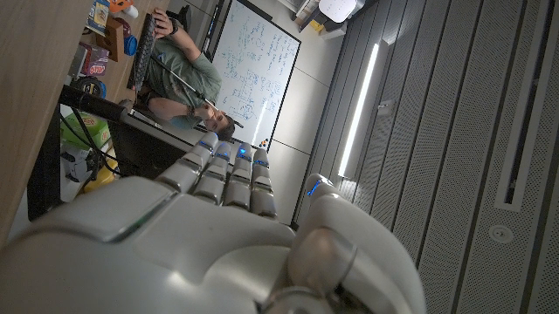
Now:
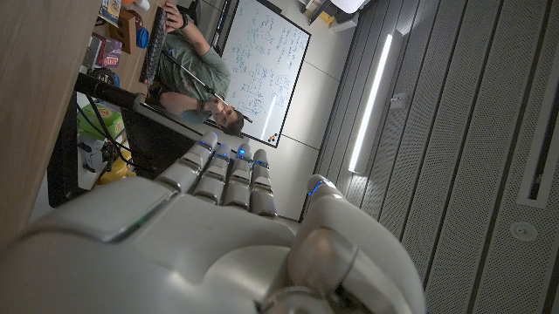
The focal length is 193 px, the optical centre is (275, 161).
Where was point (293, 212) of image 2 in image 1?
[285, 216]
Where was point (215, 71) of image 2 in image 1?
[205, 76]
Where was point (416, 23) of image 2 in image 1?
[400, 33]
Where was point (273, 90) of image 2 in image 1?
[264, 95]
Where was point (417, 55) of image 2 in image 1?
[402, 64]
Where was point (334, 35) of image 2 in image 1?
[323, 42]
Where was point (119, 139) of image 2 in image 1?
[104, 149]
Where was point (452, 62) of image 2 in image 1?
[435, 72]
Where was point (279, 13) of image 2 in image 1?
[270, 20]
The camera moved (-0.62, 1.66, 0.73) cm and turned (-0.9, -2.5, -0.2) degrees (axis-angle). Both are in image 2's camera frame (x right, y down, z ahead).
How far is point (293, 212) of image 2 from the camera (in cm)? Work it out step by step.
Same point in image 1: (285, 216)
Lens distortion: small
With the camera's turn undone = (285, 216) rotated by (0.9, 2.5, 0.2) degrees = (293, 213)
Disparity in y = 213 - 212 = 1 px, too small to triangulate
Depth by eye ≈ 241.2 cm
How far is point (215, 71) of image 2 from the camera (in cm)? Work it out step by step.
Same point in image 1: (205, 76)
Lens distortion: small, but non-square pixels can throw off triangulation
Depth by eye ≈ 149.7 cm
